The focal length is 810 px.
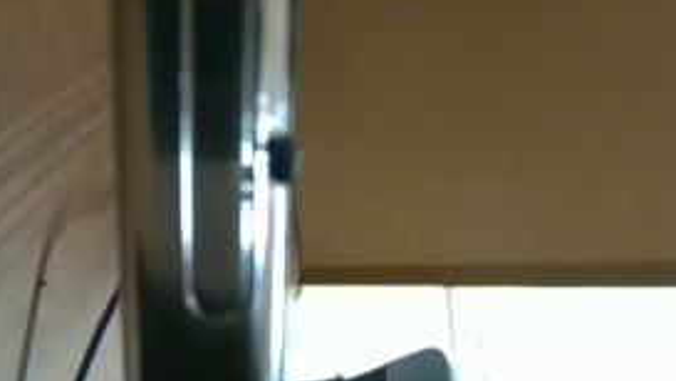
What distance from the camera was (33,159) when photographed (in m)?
0.29

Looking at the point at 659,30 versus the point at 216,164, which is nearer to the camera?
the point at 216,164

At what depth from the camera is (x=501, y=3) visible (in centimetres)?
81.0

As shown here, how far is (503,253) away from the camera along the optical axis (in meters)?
0.94

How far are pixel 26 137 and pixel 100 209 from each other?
0.07 m

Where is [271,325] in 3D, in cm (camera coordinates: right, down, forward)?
(-0.5, 1.0, 6.1)

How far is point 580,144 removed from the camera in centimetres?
87.8

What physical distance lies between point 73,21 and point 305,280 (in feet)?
2.09

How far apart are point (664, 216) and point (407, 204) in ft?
0.89

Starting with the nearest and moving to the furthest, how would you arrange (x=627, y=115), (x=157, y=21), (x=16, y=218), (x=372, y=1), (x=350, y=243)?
(x=157, y=21) < (x=16, y=218) < (x=372, y=1) < (x=627, y=115) < (x=350, y=243)

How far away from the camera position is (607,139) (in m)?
0.87

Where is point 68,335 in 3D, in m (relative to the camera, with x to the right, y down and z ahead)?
(-0.108, 0.058, 0.313)

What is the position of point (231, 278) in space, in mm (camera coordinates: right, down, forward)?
(-8, 6, 59)

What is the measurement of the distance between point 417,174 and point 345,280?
0.16 m

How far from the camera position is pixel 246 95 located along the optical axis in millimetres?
56

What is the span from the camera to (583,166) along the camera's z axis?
890mm

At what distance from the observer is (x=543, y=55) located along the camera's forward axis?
83.3 cm

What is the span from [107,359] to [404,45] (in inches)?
21.83

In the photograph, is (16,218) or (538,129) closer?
(16,218)

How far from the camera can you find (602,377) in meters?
2.45

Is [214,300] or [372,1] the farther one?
[372,1]

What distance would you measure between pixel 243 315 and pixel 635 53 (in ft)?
2.75

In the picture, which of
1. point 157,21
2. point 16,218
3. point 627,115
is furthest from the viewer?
point 627,115
